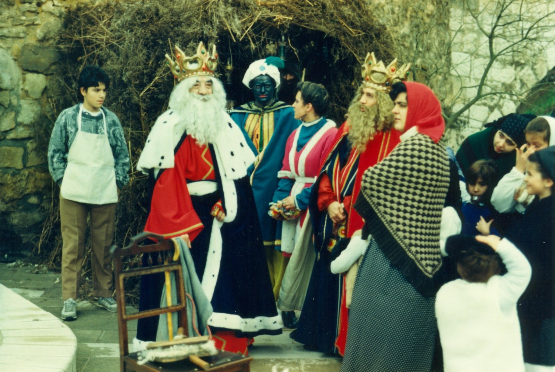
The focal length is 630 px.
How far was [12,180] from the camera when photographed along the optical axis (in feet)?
20.0

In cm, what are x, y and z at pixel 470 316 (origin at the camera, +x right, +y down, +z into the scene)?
(90, 61, 293)

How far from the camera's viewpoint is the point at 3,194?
6102mm

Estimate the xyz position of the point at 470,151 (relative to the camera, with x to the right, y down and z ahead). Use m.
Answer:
(1.34, -0.24, 4.37)

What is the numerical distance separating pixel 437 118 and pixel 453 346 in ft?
3.66

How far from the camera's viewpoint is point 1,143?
19.9 feet

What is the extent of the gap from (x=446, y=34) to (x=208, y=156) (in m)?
4.26

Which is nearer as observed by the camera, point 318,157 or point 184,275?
point 184,275

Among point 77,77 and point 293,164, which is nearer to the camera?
point 293,164

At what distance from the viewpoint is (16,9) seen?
239 inches

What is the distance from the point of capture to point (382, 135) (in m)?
3.81

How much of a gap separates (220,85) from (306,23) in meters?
1.99

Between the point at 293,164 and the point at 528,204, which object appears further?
the point at 293,164

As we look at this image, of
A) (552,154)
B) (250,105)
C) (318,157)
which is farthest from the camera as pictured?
(250,105)

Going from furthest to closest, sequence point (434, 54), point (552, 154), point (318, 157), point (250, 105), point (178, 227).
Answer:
point (434, 54) > point (250, 105) > point (318, 157) > point (178, 227) > point (552, 154)

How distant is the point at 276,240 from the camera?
4887 millimetres

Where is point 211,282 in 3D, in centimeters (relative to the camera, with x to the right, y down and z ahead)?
(-40, 59, 383)

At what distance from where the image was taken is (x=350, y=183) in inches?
154

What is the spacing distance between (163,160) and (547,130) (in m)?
2.18

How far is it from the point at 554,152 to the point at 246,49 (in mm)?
3865

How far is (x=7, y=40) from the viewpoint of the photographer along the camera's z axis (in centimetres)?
607

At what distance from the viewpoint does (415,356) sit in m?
3.10

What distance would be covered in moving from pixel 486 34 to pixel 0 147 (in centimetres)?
495
